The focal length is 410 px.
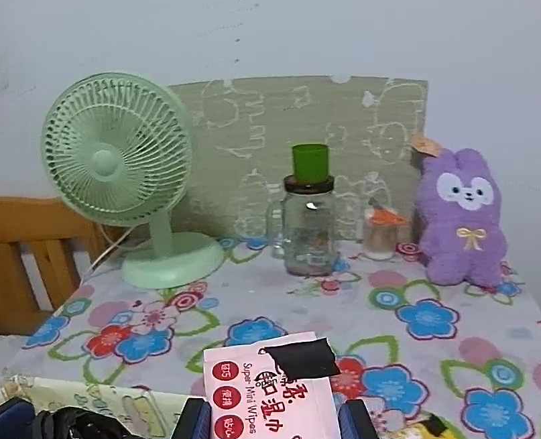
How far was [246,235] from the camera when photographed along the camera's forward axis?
75.8 cm

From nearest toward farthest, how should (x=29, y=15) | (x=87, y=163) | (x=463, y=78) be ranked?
(x=87, y=163)
(x=463, y=78)
(x=29, y=15)

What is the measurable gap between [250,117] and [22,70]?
0.48m

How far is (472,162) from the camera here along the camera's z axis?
0.60 m

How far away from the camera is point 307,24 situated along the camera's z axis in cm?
60.8

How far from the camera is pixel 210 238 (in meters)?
0.70

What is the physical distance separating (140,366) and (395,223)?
1.319 ft

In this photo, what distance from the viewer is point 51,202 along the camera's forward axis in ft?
2.47

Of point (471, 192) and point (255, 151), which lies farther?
point (255, 151)

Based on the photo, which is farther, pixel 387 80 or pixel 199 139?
pixel 199 139

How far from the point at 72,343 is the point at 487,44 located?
2.493 ft

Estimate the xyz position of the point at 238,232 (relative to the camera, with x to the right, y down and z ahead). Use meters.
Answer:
(-0.058, 0.023, 0.758)

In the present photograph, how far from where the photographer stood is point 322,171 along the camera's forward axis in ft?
1.85

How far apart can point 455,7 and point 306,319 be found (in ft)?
1.77

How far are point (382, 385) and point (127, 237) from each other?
58.9cm

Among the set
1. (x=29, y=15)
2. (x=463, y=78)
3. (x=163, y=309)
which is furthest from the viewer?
(x=29, y=15)

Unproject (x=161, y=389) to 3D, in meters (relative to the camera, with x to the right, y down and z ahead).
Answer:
(-0.117, 0.175, 0.397)

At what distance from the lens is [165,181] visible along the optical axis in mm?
517

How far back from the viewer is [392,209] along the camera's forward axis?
694 mm

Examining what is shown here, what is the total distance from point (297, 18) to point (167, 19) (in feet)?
0.70

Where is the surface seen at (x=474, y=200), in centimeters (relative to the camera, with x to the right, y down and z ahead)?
(29.8, -4.0, 55.9)

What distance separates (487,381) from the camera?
0.37 m

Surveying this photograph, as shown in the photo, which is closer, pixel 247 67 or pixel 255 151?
pixel 247 67
